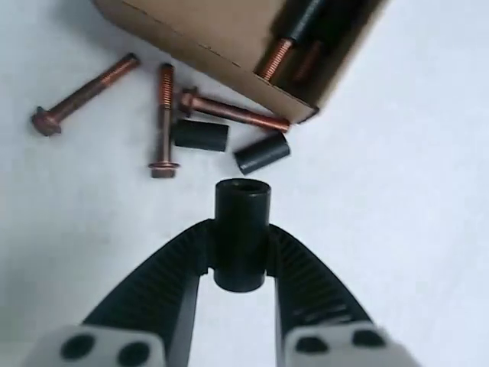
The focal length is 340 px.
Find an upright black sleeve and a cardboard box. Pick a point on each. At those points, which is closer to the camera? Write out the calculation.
Upright black sleeve: pixel (241, 221), depth ≈ 12.1 cm
Cardboard box: pixel (221, 34), depth ≈ 22.9 cm
Comparison: 12.1 < 22.9
Closer to the camera: upright black sleeve
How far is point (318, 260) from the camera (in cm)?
11.2
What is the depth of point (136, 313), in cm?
8.7
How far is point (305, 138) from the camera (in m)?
0.238
